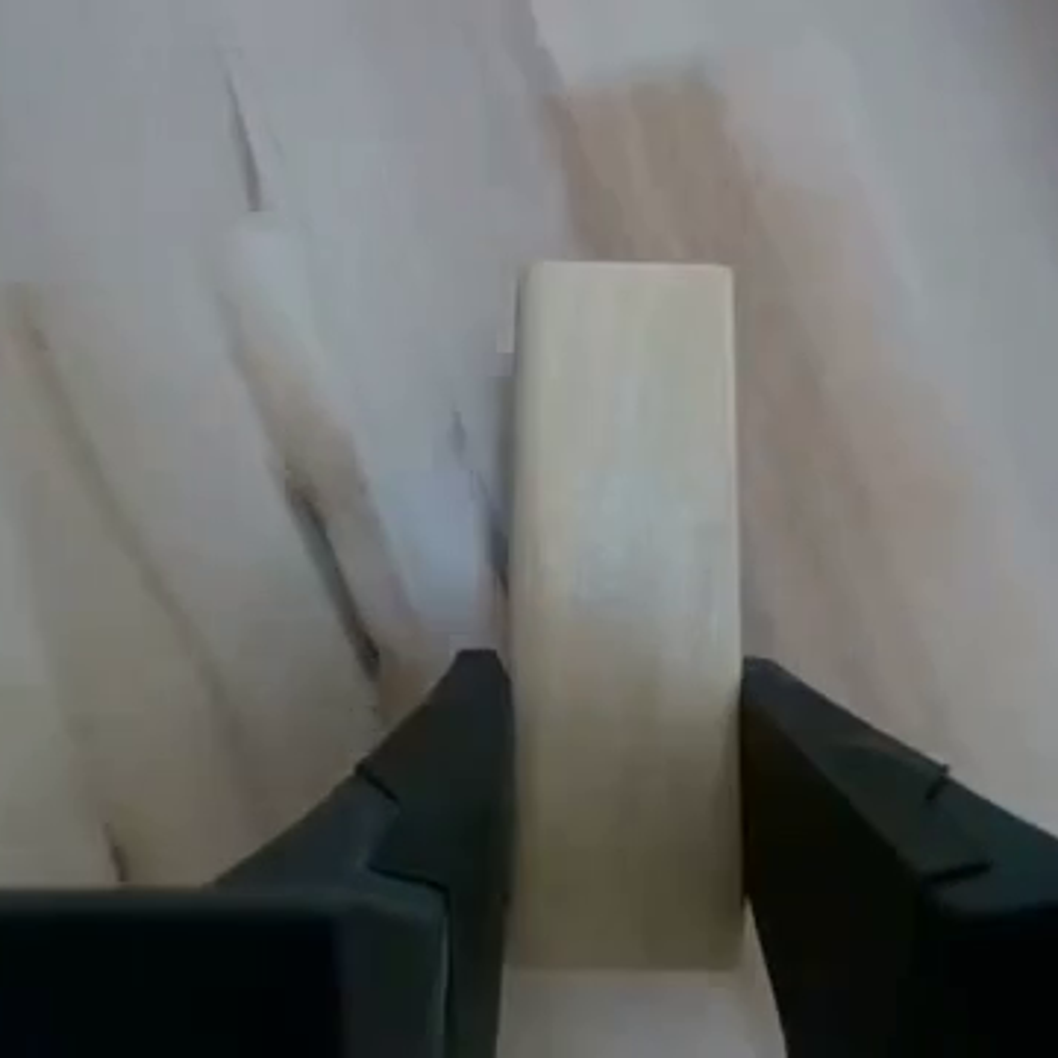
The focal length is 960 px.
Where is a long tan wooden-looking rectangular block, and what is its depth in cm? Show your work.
Position in the image: (627, 592)
Edges: (625, 965), (631, 265)
Apparent span = √((631 − 625)² + (965 − 265)²) = 700 px
Real span ≈ 7.4 cm
Depth = focal length × real span / apparent span = 960 × 7.4 / 700 = 10.1 cm
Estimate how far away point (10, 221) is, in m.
0.132
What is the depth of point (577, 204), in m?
0.142
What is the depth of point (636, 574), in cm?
10.1
